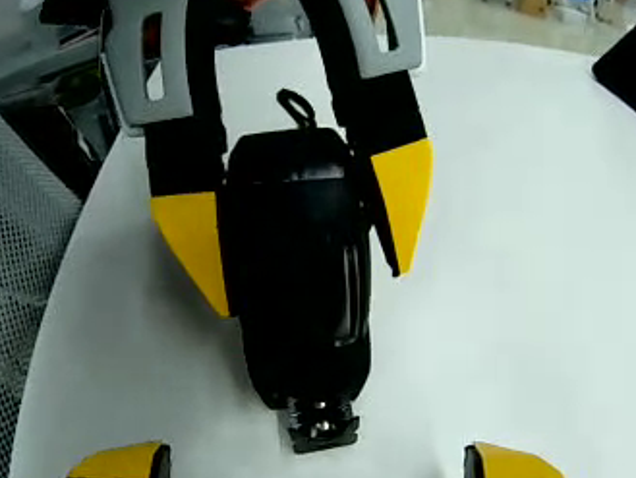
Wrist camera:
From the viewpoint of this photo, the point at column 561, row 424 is 14 centimeters away.
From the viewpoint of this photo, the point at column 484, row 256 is 20 centimeters away.
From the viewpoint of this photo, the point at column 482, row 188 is 24 centimeters away.
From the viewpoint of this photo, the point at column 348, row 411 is 14 centimeters away.
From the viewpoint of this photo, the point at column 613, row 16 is 312 centimeters away.
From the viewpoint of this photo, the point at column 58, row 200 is 26 centimeters away.
